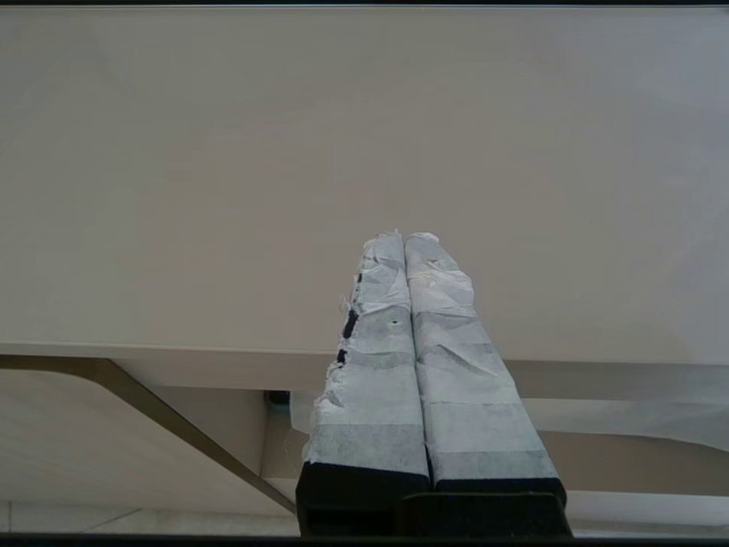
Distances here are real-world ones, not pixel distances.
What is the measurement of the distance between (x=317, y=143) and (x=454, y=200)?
0.302 feet

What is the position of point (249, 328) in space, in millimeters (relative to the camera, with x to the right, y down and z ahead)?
(-56, 27, 239)

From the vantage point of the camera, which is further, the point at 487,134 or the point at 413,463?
the point at 487,134

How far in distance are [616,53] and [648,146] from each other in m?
0.091

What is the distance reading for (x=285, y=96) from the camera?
32.7cm

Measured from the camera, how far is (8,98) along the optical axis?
328mm

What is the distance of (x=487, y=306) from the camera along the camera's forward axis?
24.4cm

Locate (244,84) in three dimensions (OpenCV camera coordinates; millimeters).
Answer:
(-81, -127, 333)

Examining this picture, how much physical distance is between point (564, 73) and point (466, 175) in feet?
0.394

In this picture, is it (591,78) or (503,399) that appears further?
(591,78)

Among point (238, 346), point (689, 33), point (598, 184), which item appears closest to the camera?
point (238, 346)

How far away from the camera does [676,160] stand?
0.295 metres

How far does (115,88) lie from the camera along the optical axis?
1.092ft

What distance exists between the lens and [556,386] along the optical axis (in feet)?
0.805

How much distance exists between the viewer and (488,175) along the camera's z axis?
11.40 inches

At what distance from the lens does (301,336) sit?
0.237 m

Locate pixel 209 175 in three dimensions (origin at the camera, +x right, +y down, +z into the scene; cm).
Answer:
(-9.1, -5.7, 29.1)

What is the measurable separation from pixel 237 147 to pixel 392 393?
251 mm

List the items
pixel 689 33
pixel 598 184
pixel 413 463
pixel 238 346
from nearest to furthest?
1. pixel 413 463
2. pixel 238 346
3. pixel 598 184
4. pixel 689 33

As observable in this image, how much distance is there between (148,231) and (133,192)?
0.032 meters

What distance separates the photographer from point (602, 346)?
233mm

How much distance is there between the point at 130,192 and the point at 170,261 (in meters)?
0.059
